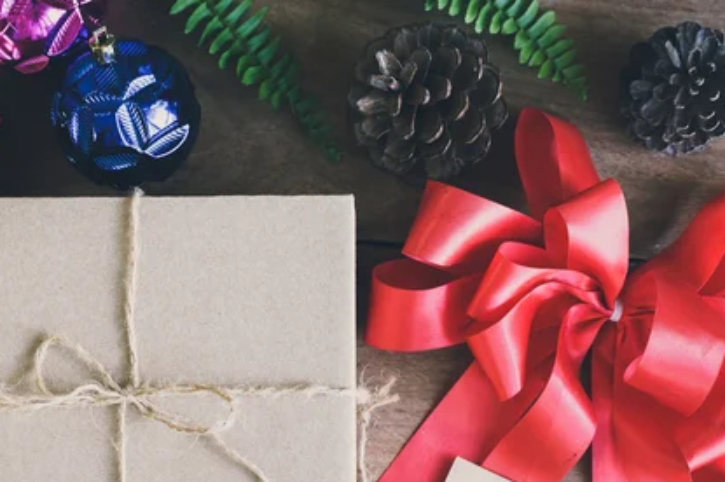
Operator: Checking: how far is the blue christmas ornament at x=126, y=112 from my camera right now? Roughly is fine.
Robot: Somewhere near 52 cm.
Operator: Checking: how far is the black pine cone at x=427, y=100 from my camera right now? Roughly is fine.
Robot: Somewhere near 53 cm.
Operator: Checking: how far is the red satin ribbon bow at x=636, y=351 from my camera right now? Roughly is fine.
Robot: Somewhere near 55 cm.
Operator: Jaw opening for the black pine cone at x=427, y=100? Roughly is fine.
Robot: Around 6 cm, I'd say.
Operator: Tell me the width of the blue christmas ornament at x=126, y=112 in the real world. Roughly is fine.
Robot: It measures about 6 cm.
